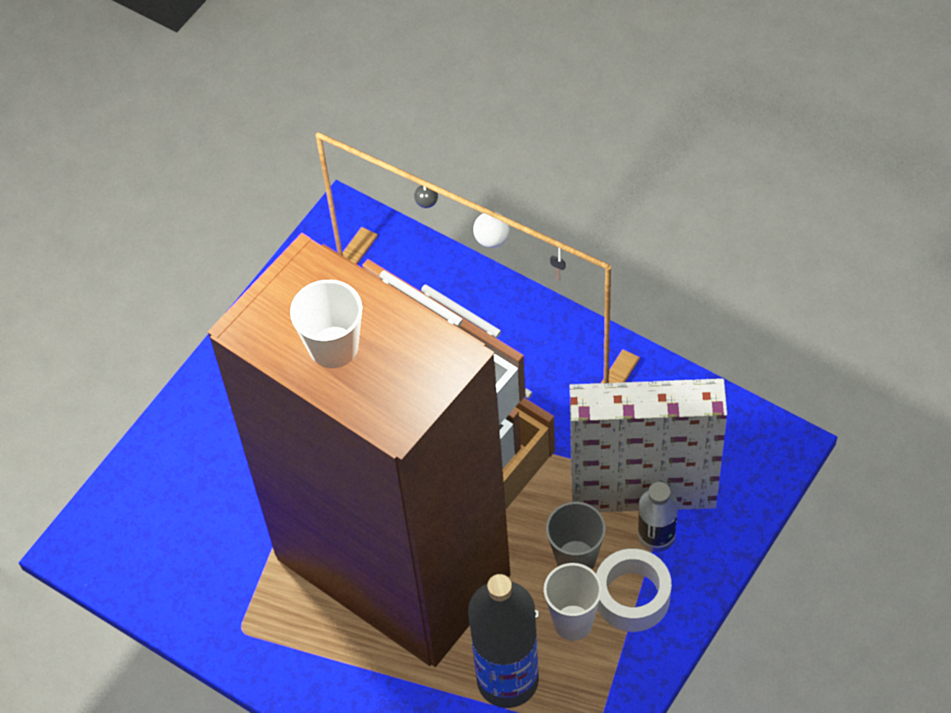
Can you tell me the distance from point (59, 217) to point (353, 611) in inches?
66.02

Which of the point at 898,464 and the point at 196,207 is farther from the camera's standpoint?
the point at 196,207

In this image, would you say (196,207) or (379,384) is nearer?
(379,384)

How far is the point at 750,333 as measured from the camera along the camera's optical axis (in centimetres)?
405.6

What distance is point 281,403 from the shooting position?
245.5cm

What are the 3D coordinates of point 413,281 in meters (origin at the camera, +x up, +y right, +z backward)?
(0.119, -0.099, -3.215)

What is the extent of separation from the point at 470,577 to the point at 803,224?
166.3cm

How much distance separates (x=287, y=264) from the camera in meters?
2.493

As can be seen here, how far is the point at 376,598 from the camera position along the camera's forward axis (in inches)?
110.08

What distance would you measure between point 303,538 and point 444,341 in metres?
0.508

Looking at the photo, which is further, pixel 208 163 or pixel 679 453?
pixel 208 163

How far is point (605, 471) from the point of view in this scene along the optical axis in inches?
113.28

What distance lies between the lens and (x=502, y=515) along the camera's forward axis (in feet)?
9.058

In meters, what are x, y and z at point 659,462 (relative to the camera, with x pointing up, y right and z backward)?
(-0.149, 0.259, -2.856)

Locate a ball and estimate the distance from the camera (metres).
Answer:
(425, 197), 2.890 metres

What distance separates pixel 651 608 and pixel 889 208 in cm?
162.0

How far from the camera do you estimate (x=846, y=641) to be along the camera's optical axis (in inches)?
145.83

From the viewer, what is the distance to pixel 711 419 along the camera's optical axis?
9.035 feet
